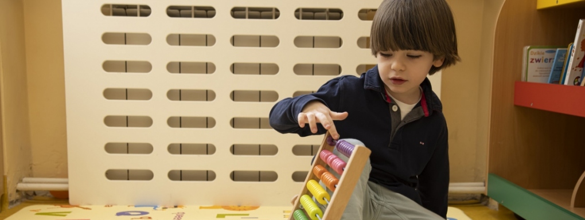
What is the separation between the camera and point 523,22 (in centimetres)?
141

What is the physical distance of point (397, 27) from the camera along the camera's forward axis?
2.96 ft

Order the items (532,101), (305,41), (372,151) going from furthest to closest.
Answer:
(305,41) → (532,101) → (372,151)

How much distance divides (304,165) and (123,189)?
564mm

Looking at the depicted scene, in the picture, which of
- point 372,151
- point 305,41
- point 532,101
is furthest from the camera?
point 305,41

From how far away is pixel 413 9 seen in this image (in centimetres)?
91

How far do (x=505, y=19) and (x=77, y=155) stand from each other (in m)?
1.31

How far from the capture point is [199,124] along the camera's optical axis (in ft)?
5.33

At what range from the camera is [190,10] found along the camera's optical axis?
1.61 meters

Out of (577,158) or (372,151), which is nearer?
(372,151)

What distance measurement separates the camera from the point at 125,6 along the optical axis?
1.59 metres

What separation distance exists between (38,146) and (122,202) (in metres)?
0.37

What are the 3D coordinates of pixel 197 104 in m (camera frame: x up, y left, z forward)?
(0.02, 0.29, 1.54)

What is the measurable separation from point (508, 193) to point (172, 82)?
101 cm

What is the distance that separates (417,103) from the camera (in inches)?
39.8

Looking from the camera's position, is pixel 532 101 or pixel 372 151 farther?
pixel 532 101

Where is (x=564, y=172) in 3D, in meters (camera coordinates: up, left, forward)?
(-0.18, -0.80, 1.49)

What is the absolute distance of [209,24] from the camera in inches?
59.8

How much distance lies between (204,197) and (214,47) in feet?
1.53

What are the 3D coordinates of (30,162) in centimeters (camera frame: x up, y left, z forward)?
(-18, 87, 168)

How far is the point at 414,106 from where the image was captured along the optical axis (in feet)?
3.31

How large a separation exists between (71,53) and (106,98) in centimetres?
18
